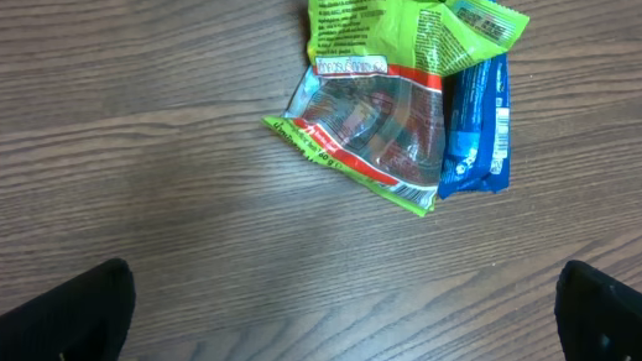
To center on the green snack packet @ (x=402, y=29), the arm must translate right.
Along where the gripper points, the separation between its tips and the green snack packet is eighteen centimetres.
